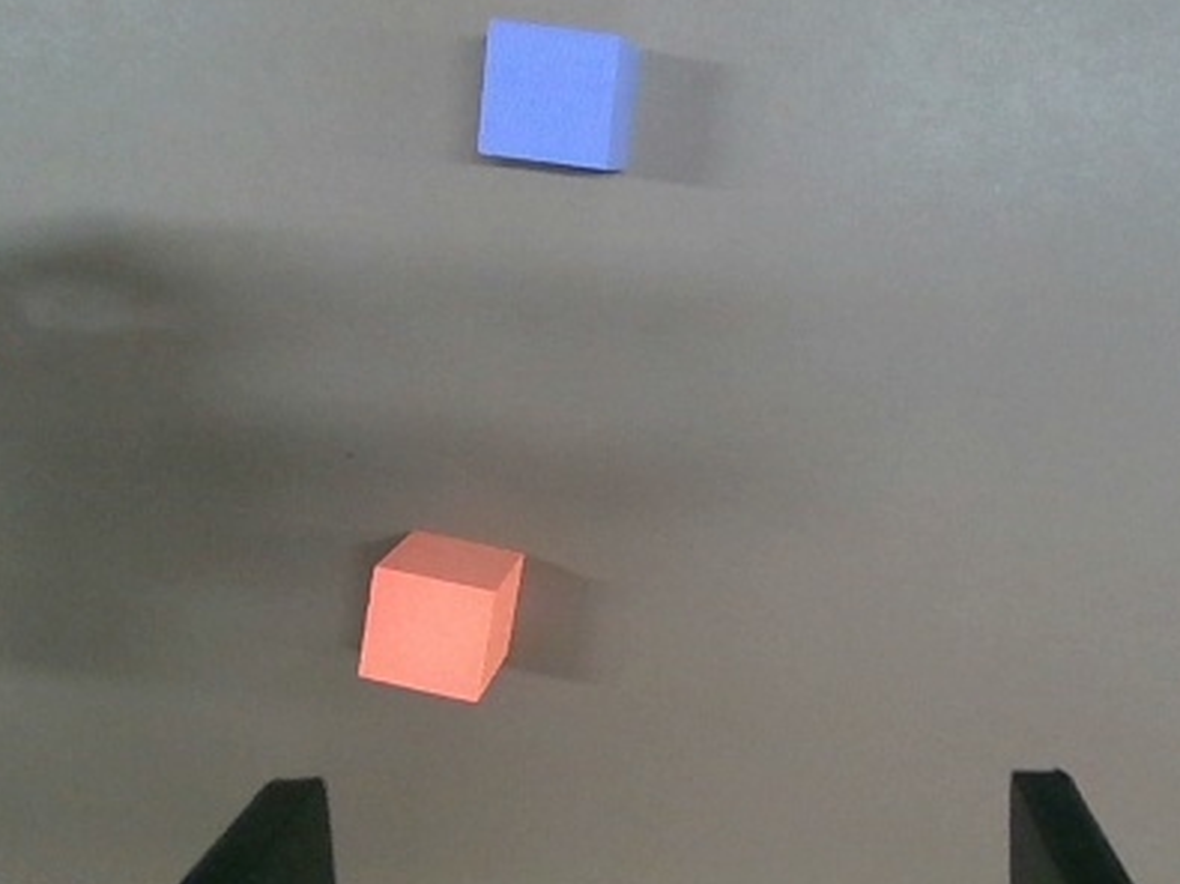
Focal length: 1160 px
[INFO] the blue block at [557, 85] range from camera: 0.514m
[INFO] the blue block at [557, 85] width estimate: 0.065m
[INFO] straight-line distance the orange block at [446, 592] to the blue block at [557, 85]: 0.249m
